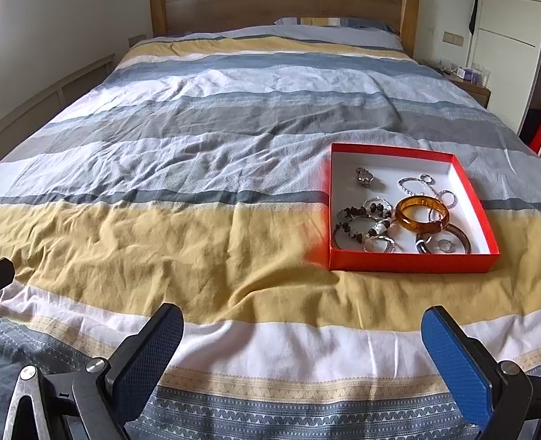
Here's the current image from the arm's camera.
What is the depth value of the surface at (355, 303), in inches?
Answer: ~10.1 in.
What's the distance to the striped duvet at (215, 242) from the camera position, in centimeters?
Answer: ~32.7 cm.
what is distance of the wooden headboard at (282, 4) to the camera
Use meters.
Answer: ~1.444 m.
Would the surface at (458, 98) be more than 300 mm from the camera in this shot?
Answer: Yes.
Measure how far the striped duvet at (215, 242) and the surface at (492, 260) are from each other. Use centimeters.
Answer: ~32.8 cm.
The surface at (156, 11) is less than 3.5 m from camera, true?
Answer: Yes.
